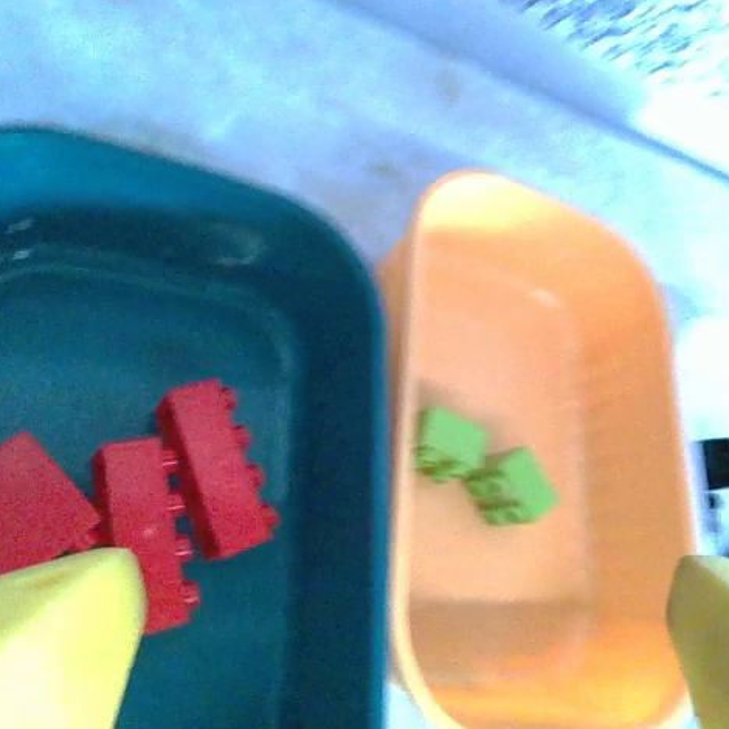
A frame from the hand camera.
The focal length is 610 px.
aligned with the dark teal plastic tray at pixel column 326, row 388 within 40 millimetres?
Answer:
no
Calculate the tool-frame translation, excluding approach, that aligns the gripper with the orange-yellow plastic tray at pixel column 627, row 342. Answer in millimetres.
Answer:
right: 125, down: 69
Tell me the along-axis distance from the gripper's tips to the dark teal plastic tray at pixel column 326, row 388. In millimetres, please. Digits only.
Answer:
159
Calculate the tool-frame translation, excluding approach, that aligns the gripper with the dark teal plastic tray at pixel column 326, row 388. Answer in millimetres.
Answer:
left: 34, down: 52
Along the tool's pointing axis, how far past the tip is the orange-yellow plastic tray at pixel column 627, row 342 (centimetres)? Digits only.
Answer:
24.5
